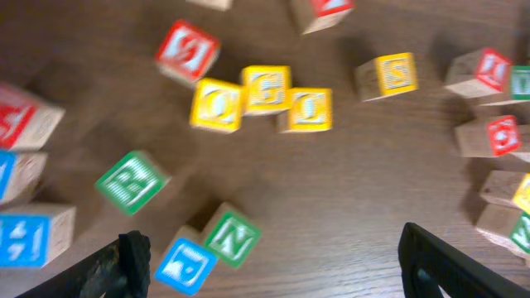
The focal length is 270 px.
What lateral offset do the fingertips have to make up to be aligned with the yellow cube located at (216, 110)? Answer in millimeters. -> Left 32 millimeters.
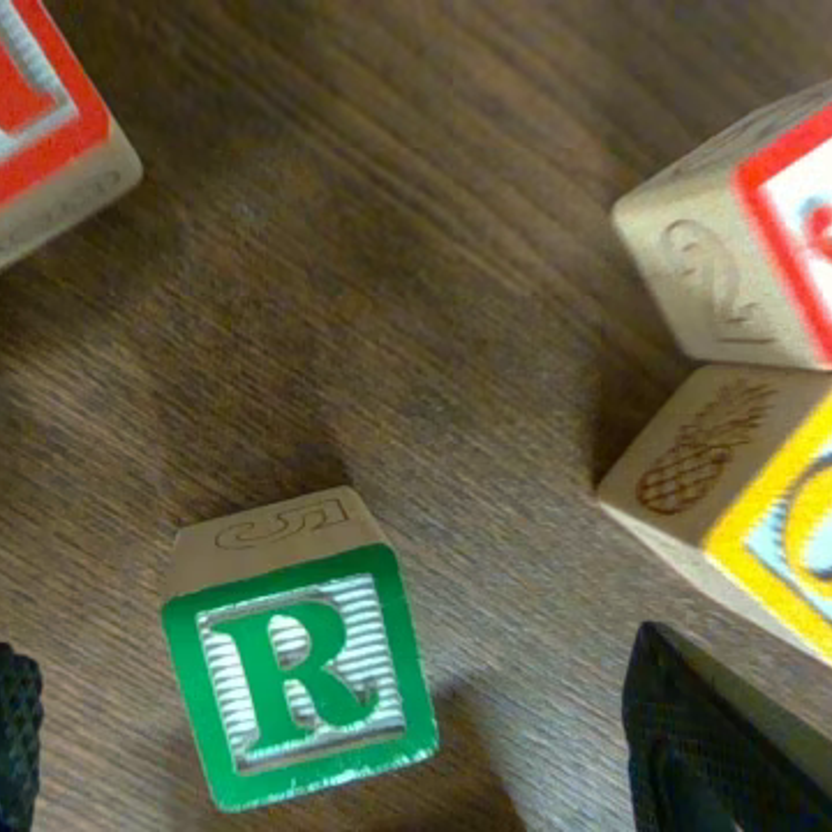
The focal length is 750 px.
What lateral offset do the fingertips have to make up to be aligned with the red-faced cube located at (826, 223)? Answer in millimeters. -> Right 66 millimeters.
